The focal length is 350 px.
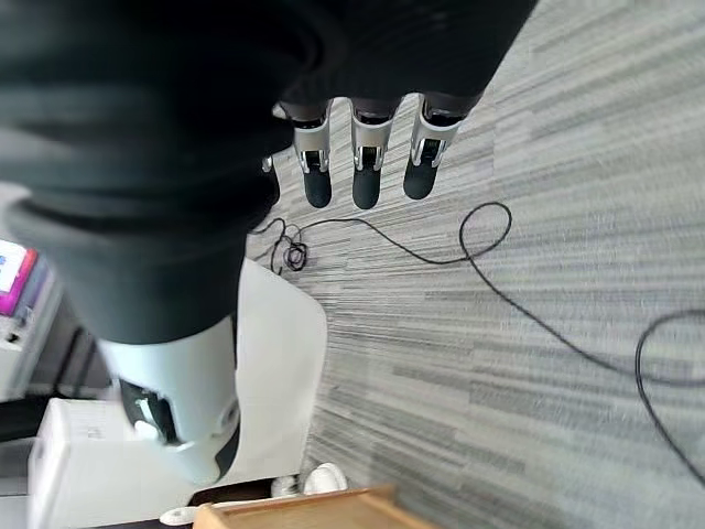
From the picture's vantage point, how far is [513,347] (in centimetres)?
68.9

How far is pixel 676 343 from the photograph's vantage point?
51.5cm

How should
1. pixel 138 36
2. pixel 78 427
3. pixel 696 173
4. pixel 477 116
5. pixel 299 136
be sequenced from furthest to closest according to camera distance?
pixel 477 116 > pixel 78 427 > pixel 696 173 > pixel 299 136 > pixel 138 36

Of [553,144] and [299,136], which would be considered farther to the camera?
[553,144]

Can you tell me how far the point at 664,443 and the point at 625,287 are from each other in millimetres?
241

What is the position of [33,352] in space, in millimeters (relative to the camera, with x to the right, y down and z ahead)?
(-1198, 278, 1374)

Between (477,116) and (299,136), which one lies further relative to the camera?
(477,116)

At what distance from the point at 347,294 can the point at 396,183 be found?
37.7 cm

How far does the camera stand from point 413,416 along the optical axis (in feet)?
2.675

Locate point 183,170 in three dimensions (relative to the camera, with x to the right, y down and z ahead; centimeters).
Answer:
(-2.7, -2.0, 6.2)

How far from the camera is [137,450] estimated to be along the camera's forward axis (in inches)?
28.05

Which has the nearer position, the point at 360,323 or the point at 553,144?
the point at 553,144

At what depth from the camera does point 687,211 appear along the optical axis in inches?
21.43

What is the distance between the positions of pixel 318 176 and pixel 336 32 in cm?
10.4

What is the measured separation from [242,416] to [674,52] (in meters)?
1.172

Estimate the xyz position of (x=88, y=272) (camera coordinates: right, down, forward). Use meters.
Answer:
(-0.046, -0.002, 0.065)

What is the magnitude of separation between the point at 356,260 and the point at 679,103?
784mm

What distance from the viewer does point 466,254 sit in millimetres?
821

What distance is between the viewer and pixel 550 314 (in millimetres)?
656

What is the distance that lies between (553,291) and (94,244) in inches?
29.64

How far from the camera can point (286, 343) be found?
1.005 metres

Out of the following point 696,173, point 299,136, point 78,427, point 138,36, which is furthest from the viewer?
point 78,427

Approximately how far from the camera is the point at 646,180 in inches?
23.51
